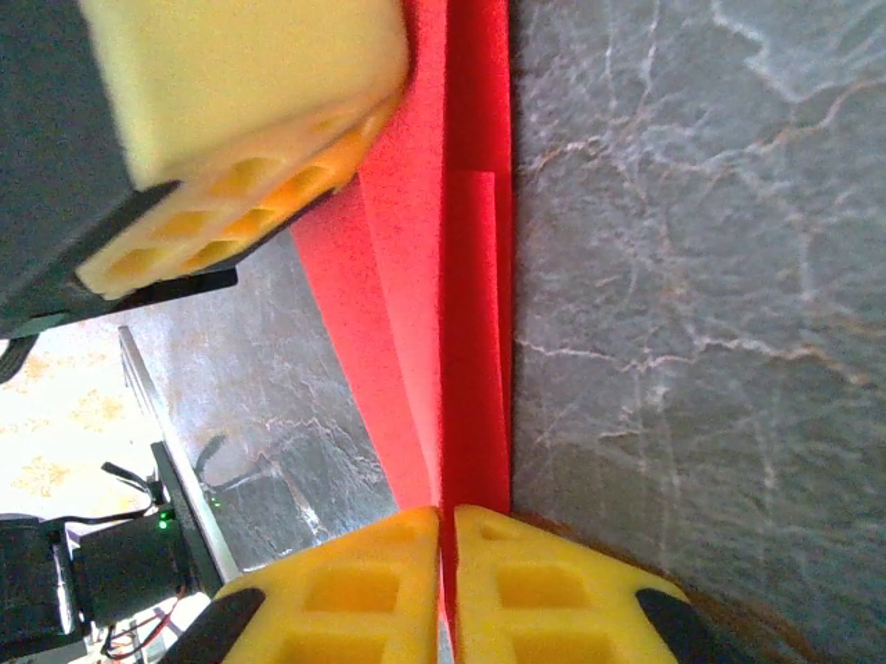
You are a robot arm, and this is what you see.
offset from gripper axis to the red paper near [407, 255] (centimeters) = left: 0.7, up: 4.4
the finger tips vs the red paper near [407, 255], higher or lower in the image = lower
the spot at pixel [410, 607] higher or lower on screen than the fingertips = lower
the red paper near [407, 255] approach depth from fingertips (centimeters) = 1.8
